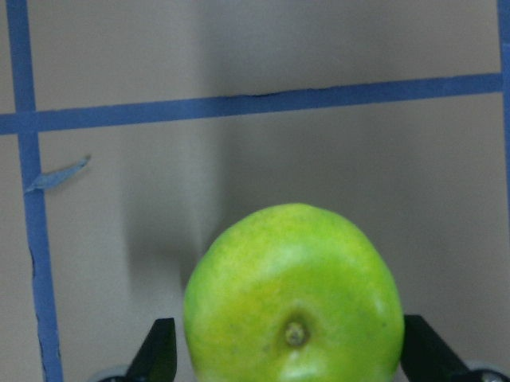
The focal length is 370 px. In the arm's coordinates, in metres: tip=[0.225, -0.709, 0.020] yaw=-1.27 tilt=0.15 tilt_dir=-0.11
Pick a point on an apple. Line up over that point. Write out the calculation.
Apple: at (291, 294)
Where the gripper would land: (285, 324)
Gap right in the image ≈ -0.002 m
Gap up in the image ≈ 0.023 m
Image right, in the arm's axes = (cos(yaw), sin(yaw)) = (cos(-1.27), sin(-1.27)) = (0.296, -0.955)
Image up, in the arm's axes = (-sin(yaw), cos(yaw)) = (0.955, 0.296)
Move = gap right × image right + gap up × image up = -0.002 × (0.296, -0.955) + 0.023 × (0.955, 0.296) = (0.021, 0.009) m
Target = tip + move = (0.225, -0.709) + (0.021, 0.009) = (0.246, -0.700) m
Length of the move = √(0.021² + 0.009²) = 0.023 m
Lined up already (within 0.02 m)? 0.023 ≥ 0.02, so no
